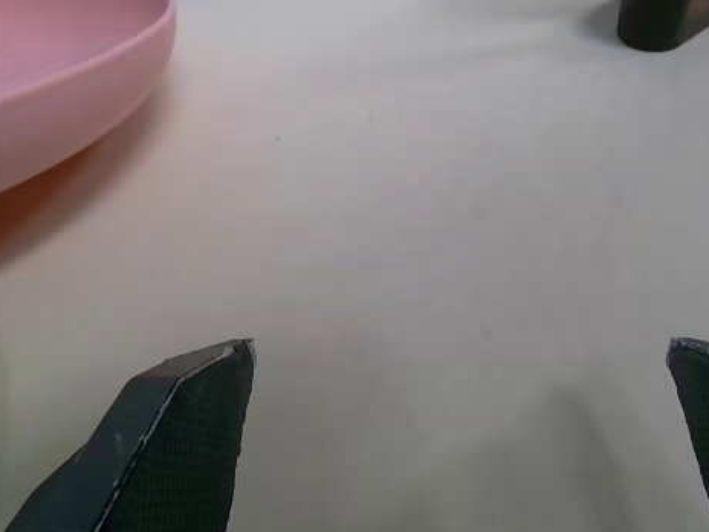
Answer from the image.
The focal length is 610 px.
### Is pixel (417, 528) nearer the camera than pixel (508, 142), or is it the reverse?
Pixel (417, 528)

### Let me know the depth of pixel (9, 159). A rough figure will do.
0.15 m

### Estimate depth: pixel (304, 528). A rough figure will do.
0.10 m

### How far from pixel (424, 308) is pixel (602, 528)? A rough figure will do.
0.06 m

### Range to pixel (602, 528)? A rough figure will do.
0.09 m

